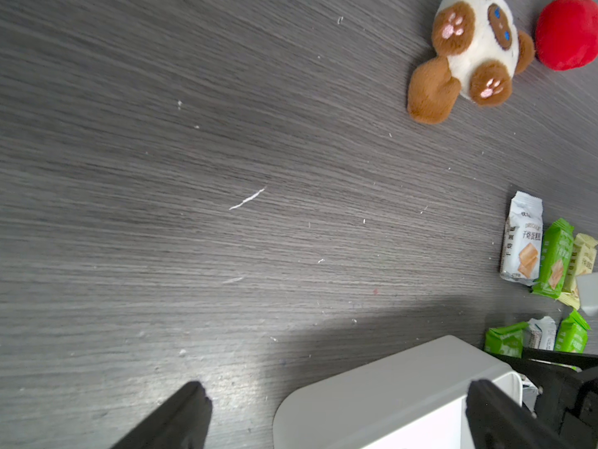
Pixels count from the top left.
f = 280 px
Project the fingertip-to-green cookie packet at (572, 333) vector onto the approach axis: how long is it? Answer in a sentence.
The gripper's remaining advance to be level with the green cookie packet at (572, 333) is 19.5 cm.
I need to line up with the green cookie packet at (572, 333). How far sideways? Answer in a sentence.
Measured left/right from the fingertips, the green cookie packet at (572, 333) sits 30.0 cm to the right.
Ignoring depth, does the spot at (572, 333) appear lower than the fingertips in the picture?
No.
